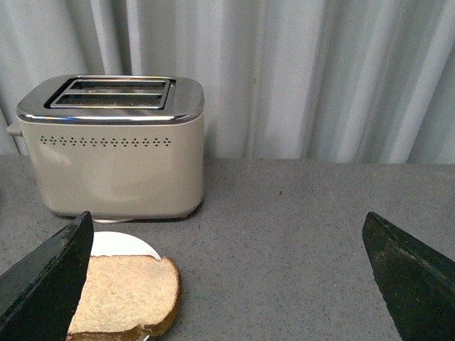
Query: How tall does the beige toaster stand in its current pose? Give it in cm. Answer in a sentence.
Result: As it sits, the beige toaster is 18.5 cm tall.
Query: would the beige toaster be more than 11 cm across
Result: yep
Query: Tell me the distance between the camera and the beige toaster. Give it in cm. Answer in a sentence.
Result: The distance between the lens and the beige toaster is 42.3 cm.
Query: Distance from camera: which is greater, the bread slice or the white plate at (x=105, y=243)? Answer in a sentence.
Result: Ranking the bread slice and the white plate at (x=105, y=243) by depth, the farther comes out as the white plate.
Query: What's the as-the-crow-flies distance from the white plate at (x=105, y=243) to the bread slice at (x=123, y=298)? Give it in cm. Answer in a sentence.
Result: Measured in 3D, the distance from the white plate at (x=105, y=243) to the bread slice at (x=123, y=298) is 10.3 cm.
